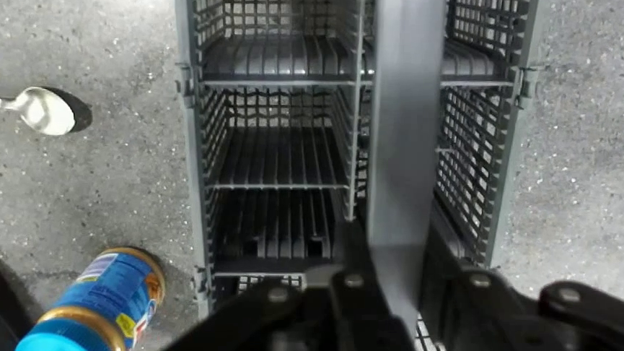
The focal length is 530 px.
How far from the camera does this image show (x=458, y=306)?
125 millimetres

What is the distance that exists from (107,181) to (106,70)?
9.7 centimetres

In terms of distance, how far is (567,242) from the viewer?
17.62 inches

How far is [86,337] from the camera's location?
37.0 centimetres

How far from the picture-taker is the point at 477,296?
0.399 ft

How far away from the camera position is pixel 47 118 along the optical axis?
425 millimetres

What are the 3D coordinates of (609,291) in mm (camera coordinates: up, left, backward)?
(-100, -254, -461)

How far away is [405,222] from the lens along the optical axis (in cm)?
15.0

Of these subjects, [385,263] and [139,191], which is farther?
[139,191]

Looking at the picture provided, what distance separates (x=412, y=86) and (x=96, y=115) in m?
0.363

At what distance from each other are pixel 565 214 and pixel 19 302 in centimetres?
51.3

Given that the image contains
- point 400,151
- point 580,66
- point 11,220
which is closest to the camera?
point 400,151

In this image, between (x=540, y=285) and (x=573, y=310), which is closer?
(x=573, y=310)

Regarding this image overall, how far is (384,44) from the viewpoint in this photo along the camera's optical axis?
13.7 centimetres

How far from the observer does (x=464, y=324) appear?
12.1 centimetres

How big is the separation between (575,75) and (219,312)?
1.211ft

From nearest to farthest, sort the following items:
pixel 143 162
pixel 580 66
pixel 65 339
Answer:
pixel 65 339 → pixel 580 66 → pixel 143 162

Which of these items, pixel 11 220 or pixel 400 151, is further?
pixel 11 220

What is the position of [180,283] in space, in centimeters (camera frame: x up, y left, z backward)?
(-10.1, 12.3, -48.7)

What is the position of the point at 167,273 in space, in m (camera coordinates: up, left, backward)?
(-0.091, 0.135, -0.485)

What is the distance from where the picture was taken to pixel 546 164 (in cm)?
42.2

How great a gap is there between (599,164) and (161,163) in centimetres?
35.1

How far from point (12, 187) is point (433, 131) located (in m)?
0.446
